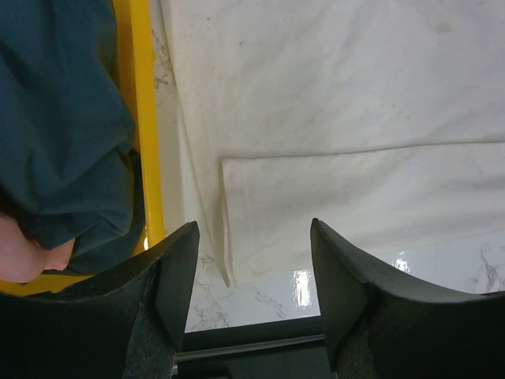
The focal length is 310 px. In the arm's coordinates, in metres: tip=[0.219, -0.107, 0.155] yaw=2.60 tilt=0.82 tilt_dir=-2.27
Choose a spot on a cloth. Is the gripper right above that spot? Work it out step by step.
Cloth: at (302, 80)
Where the gripper would land: (231, 199)
Gap right in the image ≈ 0.068 m
Gap up in the image ≈ 0.111 m
Image right, in the arm's axes = (cos(yaw), sin(yaw)) = (cos(2.60), sin(2.60)) = (-0.857, 0.516)
Image up, in the arm's axes = (-sin(yaw), cos(yaw)) = (-0.516, -0.857)
Move = gap right × image right + gap up × image up = 0.068 × (-0.857, 0.516) + 0.111 × (-0.516, -0.857) = (-0.116, -0.060) m
Goal = tip + move = (0.219, -0.107) + (-0.116, -0.060) = (0.103, -0.167) m
Distance to move = √((-0.116)² + (-0.060)²) = 0.131 m
Lined up (within 0.02 m)? 0.131 ≥ 0.02, so no
